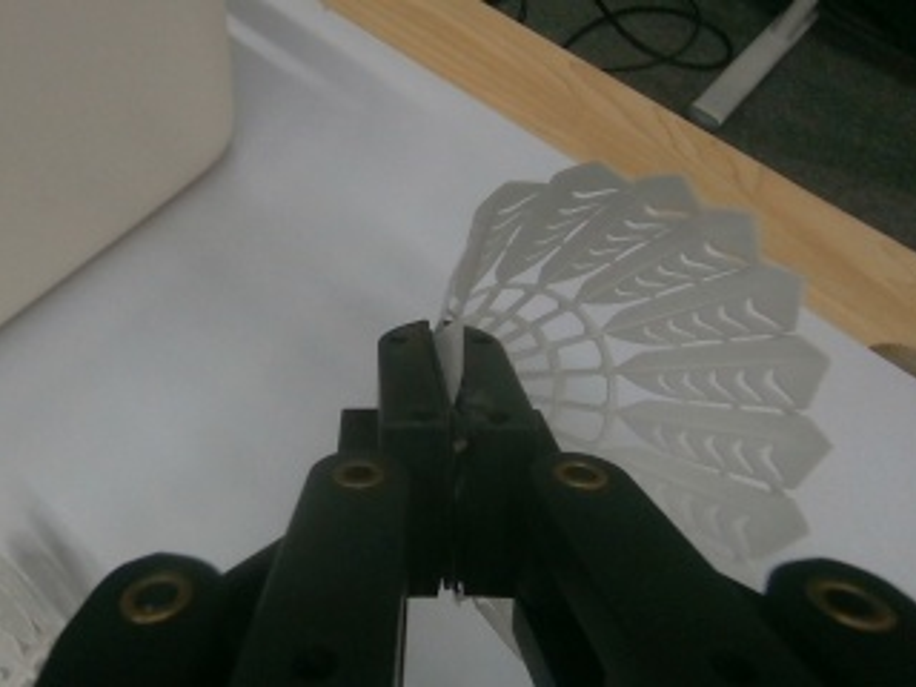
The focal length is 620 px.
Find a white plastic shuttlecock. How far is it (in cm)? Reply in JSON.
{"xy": [622, 290], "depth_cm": 15.6}
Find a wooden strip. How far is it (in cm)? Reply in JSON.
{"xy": [883, 293], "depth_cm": 31.3}
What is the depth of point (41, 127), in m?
0.187
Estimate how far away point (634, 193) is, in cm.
13.4
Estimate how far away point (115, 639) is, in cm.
5.4
